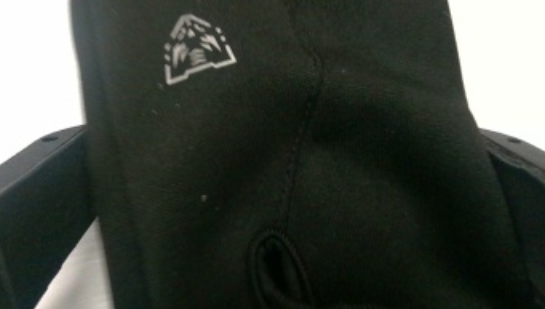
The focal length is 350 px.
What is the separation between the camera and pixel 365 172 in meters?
0.091

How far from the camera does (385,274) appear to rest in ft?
0.280

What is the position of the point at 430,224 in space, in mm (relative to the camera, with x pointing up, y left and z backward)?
(-17, -39, -88)

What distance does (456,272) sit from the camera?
0.282 ft

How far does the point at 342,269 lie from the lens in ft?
0.280

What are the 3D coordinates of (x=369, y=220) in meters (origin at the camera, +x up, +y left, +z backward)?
(-0.016, -0.024, -0.088)

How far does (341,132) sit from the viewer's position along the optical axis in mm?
92

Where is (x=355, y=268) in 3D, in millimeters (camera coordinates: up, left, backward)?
(-27, -20, -85)

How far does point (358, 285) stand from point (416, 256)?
0.016 metres

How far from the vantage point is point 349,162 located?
0.091m

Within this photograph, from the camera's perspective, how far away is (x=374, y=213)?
0.290 feet

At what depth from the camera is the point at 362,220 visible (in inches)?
3.47

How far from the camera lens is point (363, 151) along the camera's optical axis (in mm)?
91
